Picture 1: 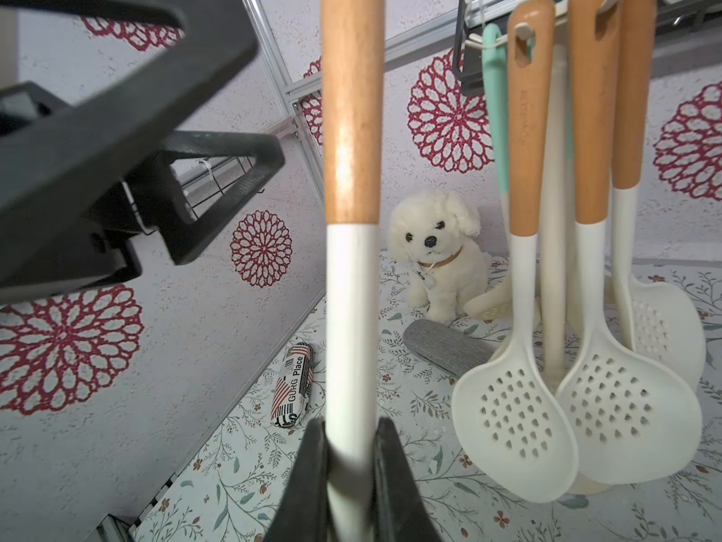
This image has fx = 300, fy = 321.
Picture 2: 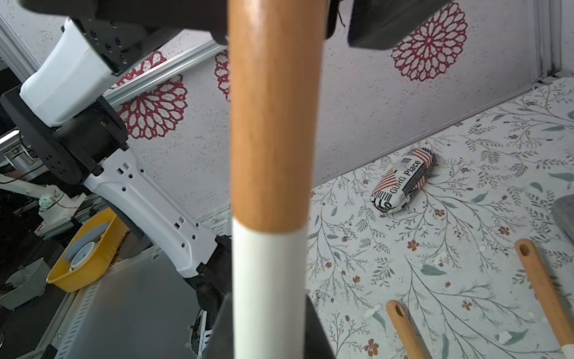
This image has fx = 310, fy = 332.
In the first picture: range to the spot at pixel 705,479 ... 313 mm.
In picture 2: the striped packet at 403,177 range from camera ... 592 mm.
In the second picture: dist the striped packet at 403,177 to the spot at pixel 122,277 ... 709 mm.
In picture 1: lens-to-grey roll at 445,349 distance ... 493 mm.
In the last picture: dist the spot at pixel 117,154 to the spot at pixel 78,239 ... 677 mm.
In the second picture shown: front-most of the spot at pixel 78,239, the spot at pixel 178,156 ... The spot at pixel 178,156.
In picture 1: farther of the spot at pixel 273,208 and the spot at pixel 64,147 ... The spot at pixel 273,208.
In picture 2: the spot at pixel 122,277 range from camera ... 799 mm.
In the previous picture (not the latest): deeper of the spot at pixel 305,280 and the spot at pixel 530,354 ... The spot at pixel 305,280.
